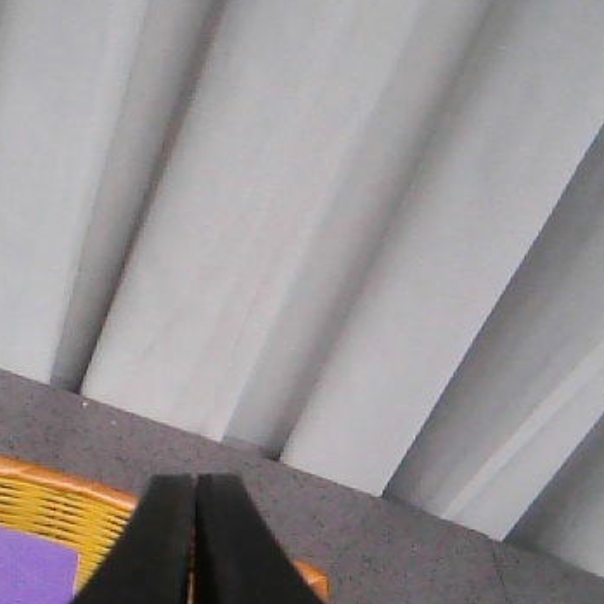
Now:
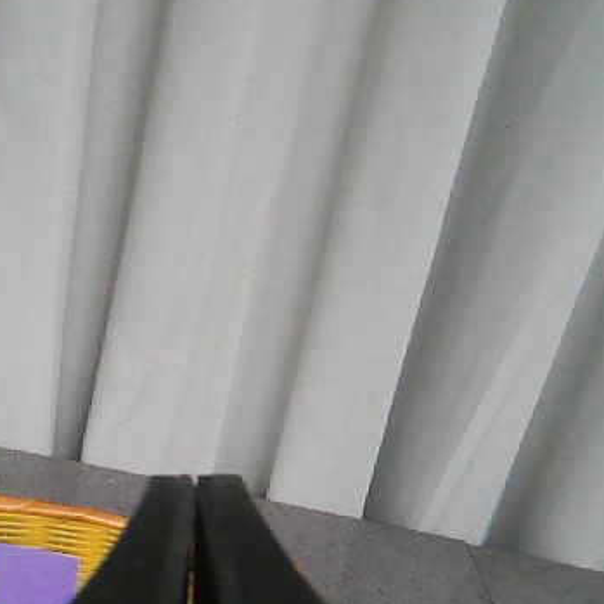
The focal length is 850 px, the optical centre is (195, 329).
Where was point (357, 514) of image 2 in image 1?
[377, 492]
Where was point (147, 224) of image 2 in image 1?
[203, 142]
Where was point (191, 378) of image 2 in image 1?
[222, 325]
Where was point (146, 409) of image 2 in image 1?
[164, 351]
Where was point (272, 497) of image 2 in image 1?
[287, 461]
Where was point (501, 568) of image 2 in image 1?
[523, 574]
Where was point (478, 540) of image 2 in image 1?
[501, 536]
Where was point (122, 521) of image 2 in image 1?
[126, 501]
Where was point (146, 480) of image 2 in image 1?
[152, 425]
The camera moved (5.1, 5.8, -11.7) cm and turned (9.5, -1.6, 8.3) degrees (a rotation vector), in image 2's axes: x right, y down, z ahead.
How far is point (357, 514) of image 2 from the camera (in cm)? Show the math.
Same point in image 1: (377, 492)
Lens distortion: small
Corrected for the turn = (377, 492) rotated by (-9.5, 1.6, -8.3) degrees = (444, 614)
Disparity in y = 614 − 514 = 100 px
Pixels from centre = 614 − 329 = 285 px
Depth = (focal length × move down − pixels from centre × move ahead) ÷ disparity = (850 × 5.8 − 285 × (-11.7)) ÷ 100 = (4930 − (-3334.5)) ÷ 100 = 8264.5 ÷ 100 = 82.6 cm
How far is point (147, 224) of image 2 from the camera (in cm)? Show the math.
Same point in image 1: (203, 142)
Lens distortion: small
Corrected for the turn = (203, 142) rotated by (-9.5, 1.6, -8.3) degrees = (210, 284)
Disparity in x = 210 − 147 = 63 px
Pixels from centre = 210 − 195 = 15 px
Depth = (focal length × move right − pixels from centre × move ahead) ÷ disparity = (850 × 5.1 − 15 × (-11.7)) ÷ 63 = (4335 − (-175.5)) ÷ 63 = 4510.5 ÷ 63 = 71.6 cm
